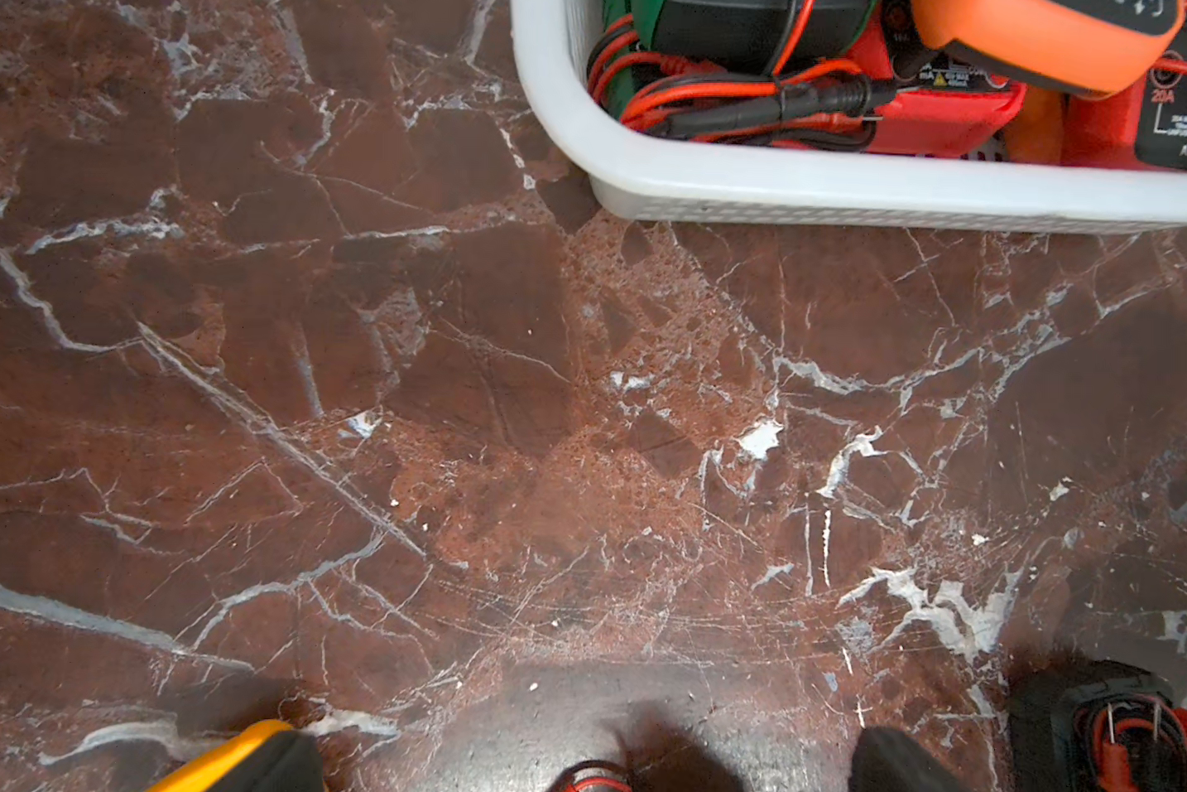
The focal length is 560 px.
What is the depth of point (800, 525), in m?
0.255
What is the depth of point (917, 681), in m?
0.259
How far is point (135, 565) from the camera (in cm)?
21.3
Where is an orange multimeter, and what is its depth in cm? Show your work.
Position in the image: (1064, 19)
Edge pixels: (915, 23), (1181, 23)
Span in the image = 1181 - 915 = 266 px
True span ~ 7.3 cm
Distance = focal length * true span / span in the image = 560 * 7.3 / 266 = 15.4 cm
